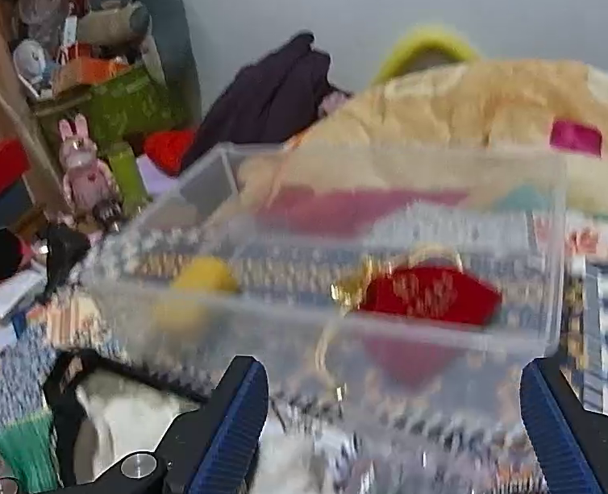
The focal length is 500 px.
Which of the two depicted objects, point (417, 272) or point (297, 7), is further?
point (297, 7)

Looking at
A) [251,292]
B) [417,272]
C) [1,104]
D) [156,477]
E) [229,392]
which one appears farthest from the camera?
[1,104]

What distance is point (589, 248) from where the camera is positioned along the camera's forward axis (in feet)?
1.195

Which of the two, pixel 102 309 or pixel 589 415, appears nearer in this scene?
pixel 589 415

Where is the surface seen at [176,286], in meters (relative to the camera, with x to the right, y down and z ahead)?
(-0.085, 0.026, 0.324)

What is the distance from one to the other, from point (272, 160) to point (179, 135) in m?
0.949

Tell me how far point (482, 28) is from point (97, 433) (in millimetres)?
1558

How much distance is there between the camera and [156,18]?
5.431ft

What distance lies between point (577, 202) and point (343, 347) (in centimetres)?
46.4

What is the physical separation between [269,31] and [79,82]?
27.28 inches

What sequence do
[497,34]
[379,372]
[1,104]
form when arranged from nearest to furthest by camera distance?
[379,372]
[497,34]
[1,104]

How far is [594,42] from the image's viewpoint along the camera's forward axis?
1.264m

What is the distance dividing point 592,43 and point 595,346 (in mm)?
1439

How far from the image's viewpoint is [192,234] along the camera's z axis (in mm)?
362

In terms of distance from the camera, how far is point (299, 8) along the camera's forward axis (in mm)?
1593

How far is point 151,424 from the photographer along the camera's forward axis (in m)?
0.238

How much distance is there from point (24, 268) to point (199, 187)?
74.7 centimetres

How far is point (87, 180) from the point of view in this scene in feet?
3.748

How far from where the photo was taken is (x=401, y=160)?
32.2 centimetres

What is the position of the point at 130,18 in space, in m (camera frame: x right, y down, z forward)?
(-0.670, -0.825, 1.632)

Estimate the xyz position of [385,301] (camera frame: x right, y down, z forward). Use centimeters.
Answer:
(4.6, 3.1, 28.1)

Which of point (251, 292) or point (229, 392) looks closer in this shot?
point (229, 392)

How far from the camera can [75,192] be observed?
1154mm
